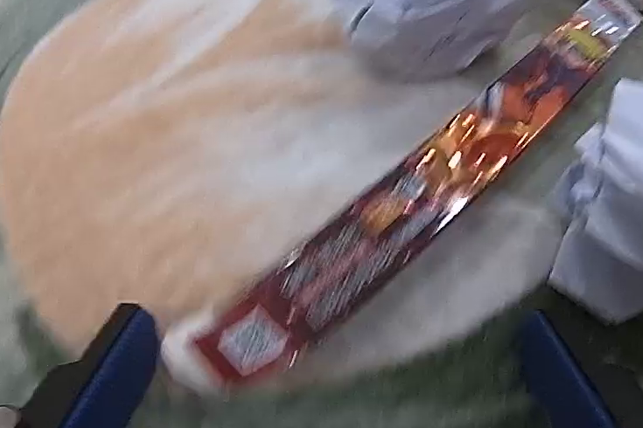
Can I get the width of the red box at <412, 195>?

0.017m

